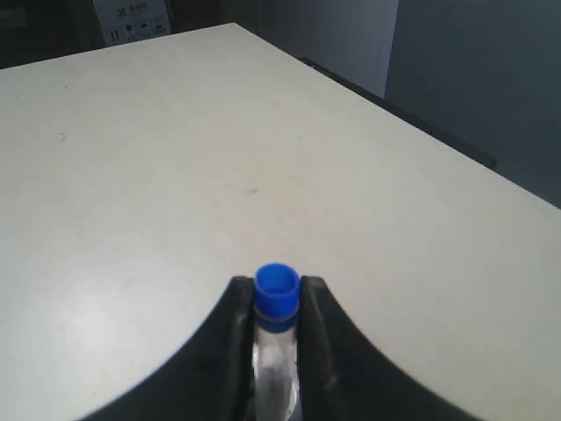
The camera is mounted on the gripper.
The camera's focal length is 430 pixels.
Please tell me whether the spot at column 248, row 322 or the spot at column 188, row 163 is farther from the camera.
spot at column 188, row 163

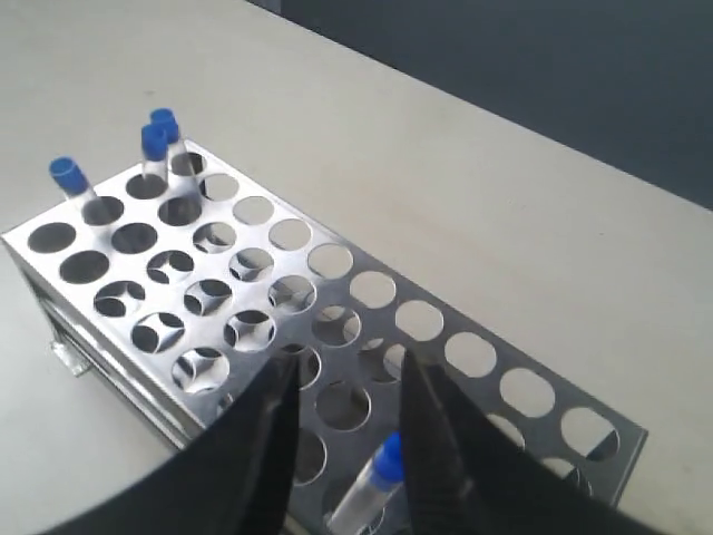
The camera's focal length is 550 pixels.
Please tell me whether the spot at column 641, row 268 or the spot at column 682, row 431 is farther from the camera.
spot at column 641, row 268

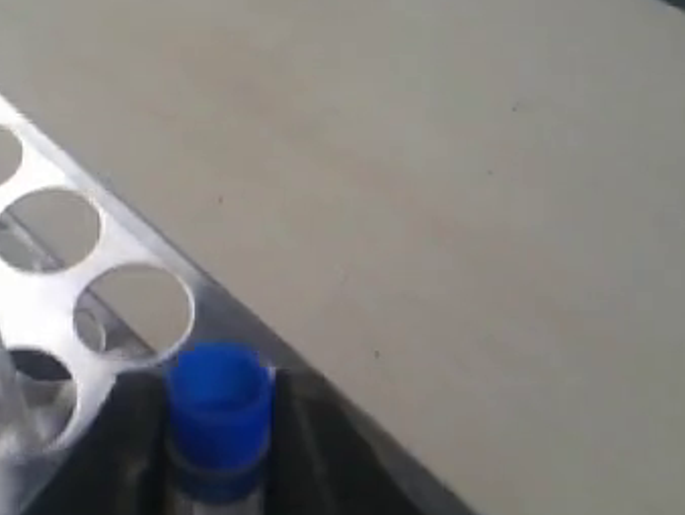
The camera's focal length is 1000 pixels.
Please tell me whether the spot at column 11, row 438 or the spot at column 136, row 134 is farther from the camera.
spot at column 136, row 134

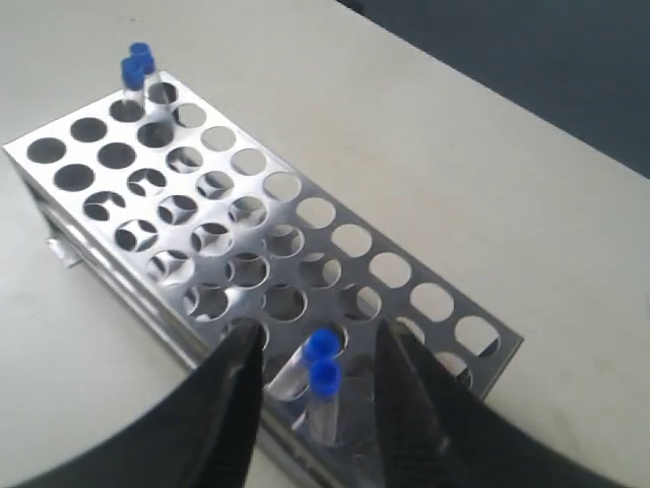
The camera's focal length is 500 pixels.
Please tell me whether the spot at column 574, row 23 or the spot at column 430, row 247 is farther from the camera.
spot at column 574, row 23

